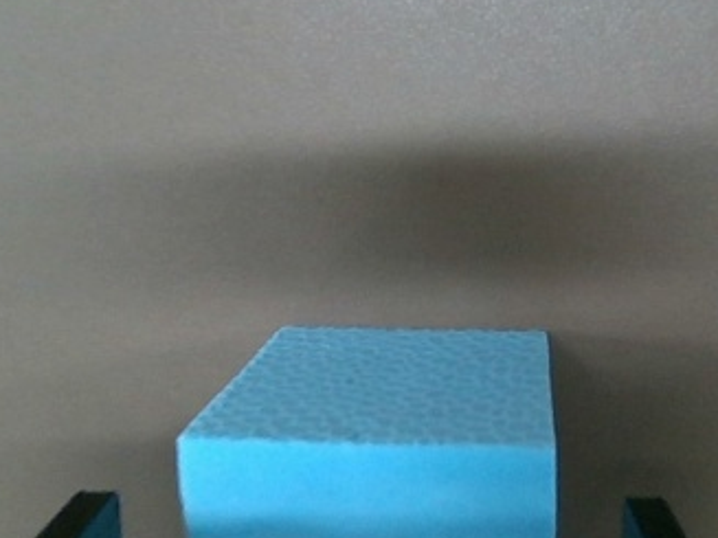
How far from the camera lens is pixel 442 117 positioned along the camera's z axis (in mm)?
168

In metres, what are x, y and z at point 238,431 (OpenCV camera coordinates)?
(-0.018, 0.024, 0.134)

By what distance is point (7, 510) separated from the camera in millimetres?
208

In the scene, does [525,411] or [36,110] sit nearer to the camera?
[525,411]

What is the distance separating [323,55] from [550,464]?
0.091m

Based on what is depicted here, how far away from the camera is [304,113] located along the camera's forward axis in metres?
0.172

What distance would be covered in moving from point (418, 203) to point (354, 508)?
6.6cm

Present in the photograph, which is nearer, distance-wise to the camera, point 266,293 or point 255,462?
point 255,462

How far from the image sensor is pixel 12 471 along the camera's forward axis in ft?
0.671

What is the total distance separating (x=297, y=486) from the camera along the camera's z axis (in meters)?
0.131

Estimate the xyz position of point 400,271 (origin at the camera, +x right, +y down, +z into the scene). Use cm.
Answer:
(0.9, 0.0, 17.7)

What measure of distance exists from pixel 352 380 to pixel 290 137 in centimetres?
5.2

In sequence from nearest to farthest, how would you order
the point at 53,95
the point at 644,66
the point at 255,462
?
1. the point at 255,462
2. the point at 644,66
3. the point at 53,95

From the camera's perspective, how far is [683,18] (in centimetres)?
15.5

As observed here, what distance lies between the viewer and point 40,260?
19.0cm

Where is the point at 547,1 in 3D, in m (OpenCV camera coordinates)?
(0.036, -0.052, 0.158)

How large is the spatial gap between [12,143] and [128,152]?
26 mm

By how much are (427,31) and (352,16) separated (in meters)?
0.015

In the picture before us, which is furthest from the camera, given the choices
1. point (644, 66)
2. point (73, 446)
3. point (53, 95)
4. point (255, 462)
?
point (73, 446)

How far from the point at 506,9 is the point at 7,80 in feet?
0.342

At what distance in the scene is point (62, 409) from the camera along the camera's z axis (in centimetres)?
19.8

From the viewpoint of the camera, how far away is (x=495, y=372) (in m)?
0.155

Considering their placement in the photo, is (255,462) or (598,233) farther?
(598,233)
